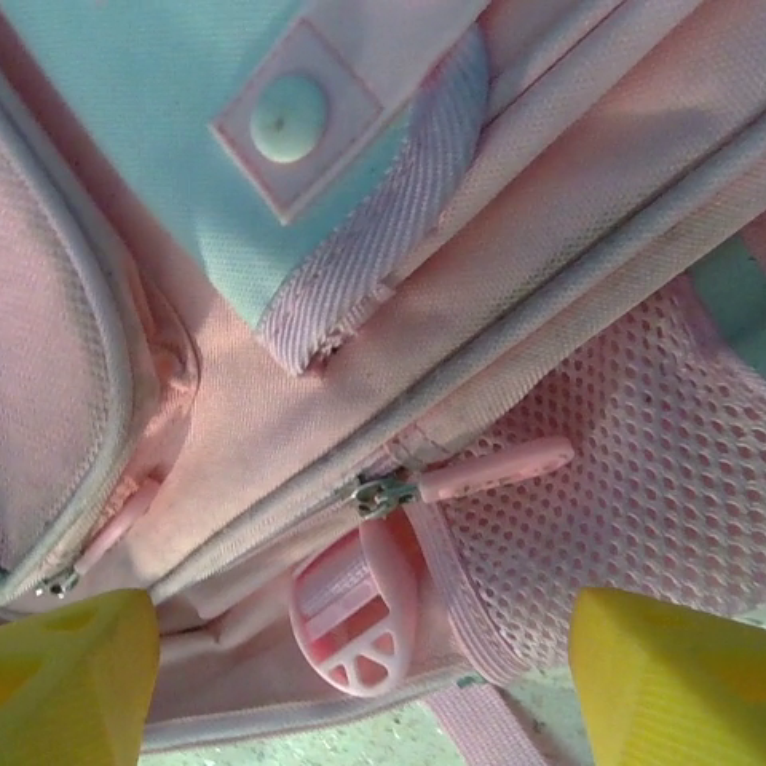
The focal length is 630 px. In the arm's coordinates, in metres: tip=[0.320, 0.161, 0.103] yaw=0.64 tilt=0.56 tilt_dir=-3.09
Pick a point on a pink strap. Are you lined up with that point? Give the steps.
Pink strap: at (484, 726)
Spot straight below the gripper: (453, 527)
Offset right in the picture ≈ -0.006 m, after correcting for the viewing angle (in raw pixels, the point is right of the landing spot)
Offset up in the picture ≈ -0.084 m
Picture right, in the arm's axes = (cos(yaw), sin(yaw)) = (cos(0.64), sin(0.64)) = (0.802, 0.597)
Picture up, in the arm's axes = (-sin(yaw), cos(yaw)) = (-0.597, 0.802)
Move = offset right · picture right + offset up · picture up = -0.006 · (0.802, 0.597) + (-0.084) · (-0.597, 0.802) = (0.045, -0.071) m
Goal = tip + move = (0.320, 0.161) + (0.045, -0.071) = (0.365, 0.090) m
Length of the move = √(0.045² + (-0.071)²) = 0.084 m
Lined up (within 0.02 m)? 0.084 ≥ 0.02, so no
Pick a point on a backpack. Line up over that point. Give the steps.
Backpack: at (367, 327)
Spot straight below the gripper: (453, 527)
Offset right in the picture ≈ -0.010 m
Offset up in the picture ≈ 0.042 m
Picture right, in the arm's axes = (cos(yaw), sin(yaw)) = (cos(0.64), sin(0.64)) = (0.802, 0.597)
Picture up, in the arm's axes = (-sin(yaw), cos(yaw)) = (-0.597, 0.802)
Move = offset right · picture right + offset up · picture up = -0.010 · (0.802, 0.597) + 0.042 · (-0.597, 0.802) = (-0.033, 0.028) m
Goal = tip + move = (0.320, 0.161) + (-0.033, 0.028) = (0.287, 0.189) m
Length of the move = √((-0.033)² + 0.028²) = 0.043 m
Lined up before the move (within 0.02 m)? 0.043 ≥ 0.02, so no
